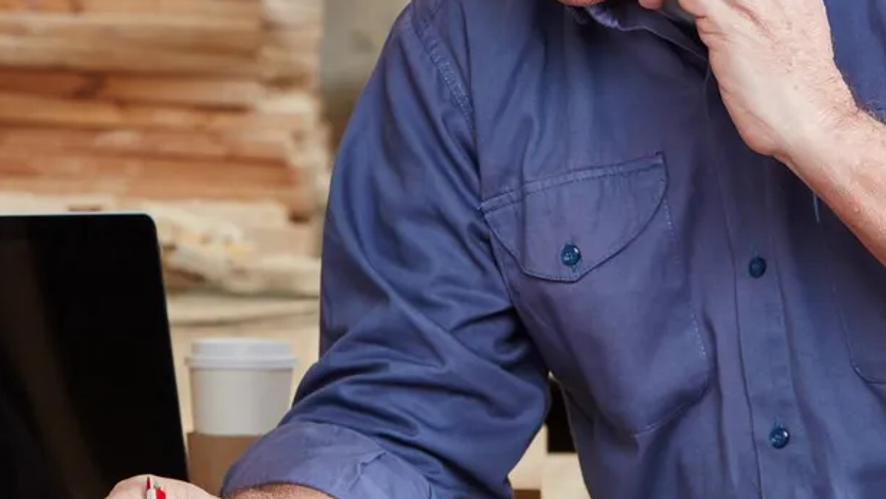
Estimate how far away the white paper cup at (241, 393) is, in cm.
218.2
